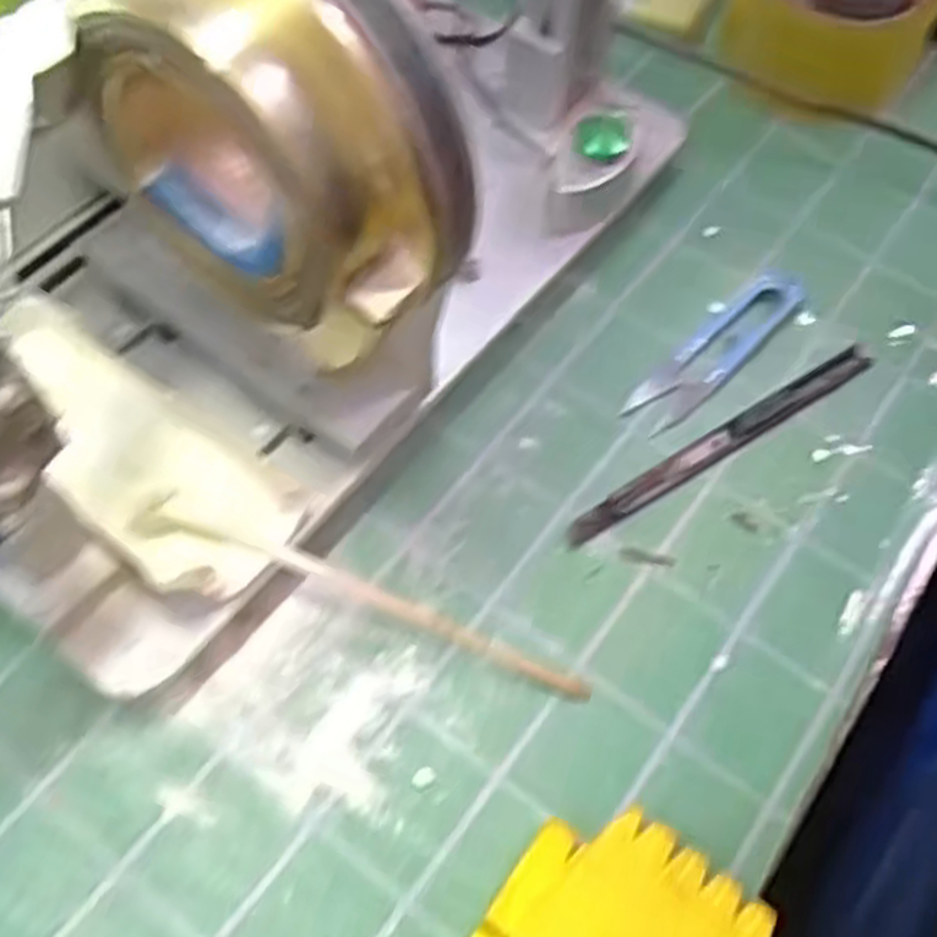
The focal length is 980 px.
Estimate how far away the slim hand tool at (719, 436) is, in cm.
38.8
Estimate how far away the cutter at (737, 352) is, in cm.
40.4
